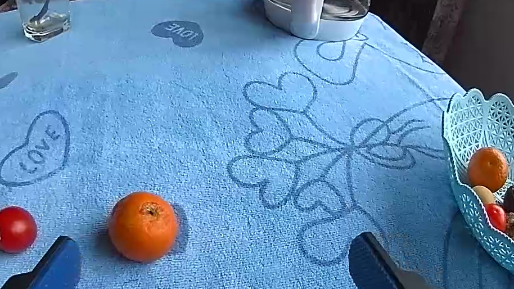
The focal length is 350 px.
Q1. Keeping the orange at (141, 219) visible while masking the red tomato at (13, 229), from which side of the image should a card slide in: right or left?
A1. left

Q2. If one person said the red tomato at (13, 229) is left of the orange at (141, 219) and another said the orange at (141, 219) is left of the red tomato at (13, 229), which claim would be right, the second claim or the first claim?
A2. the first claim

